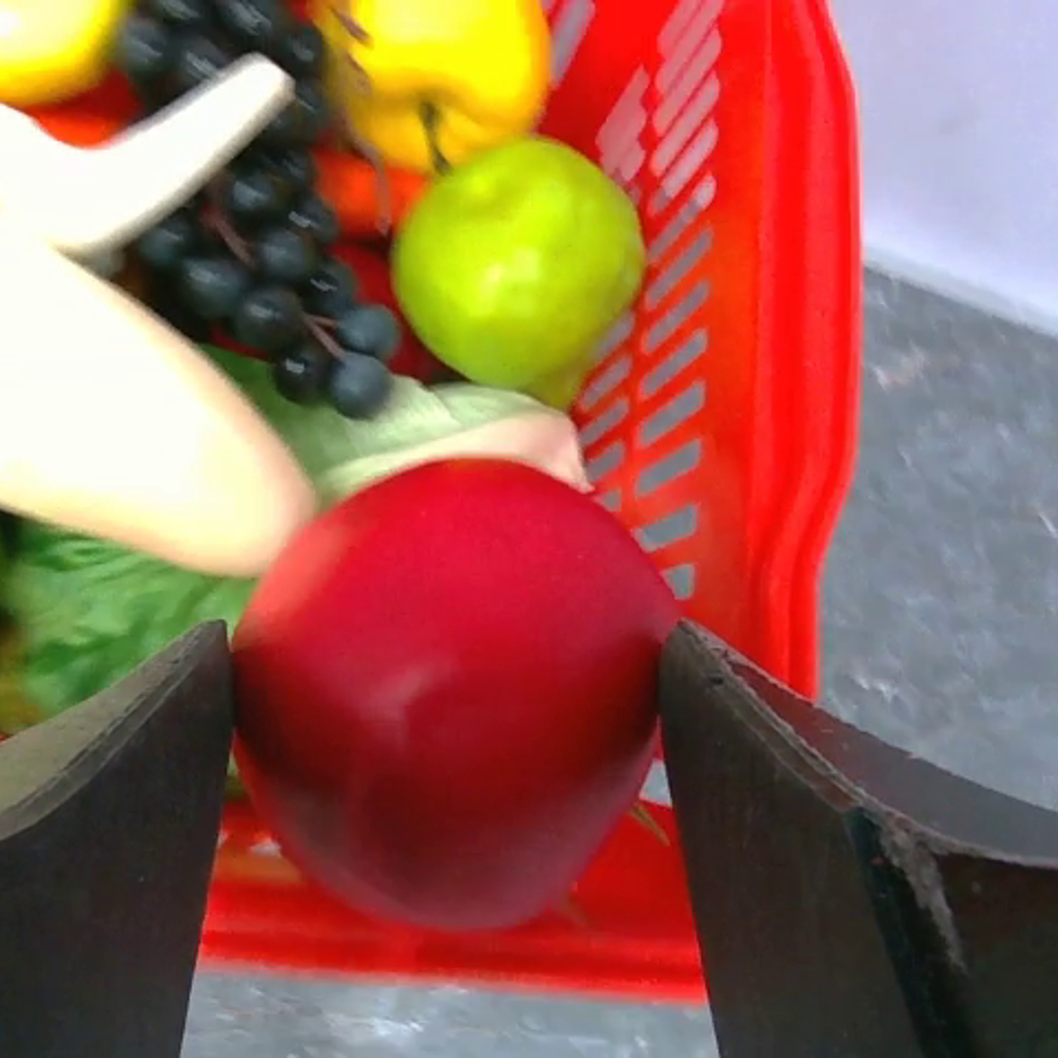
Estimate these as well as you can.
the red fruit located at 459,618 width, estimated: 0.066 m
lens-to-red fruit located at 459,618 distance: 0.136 m
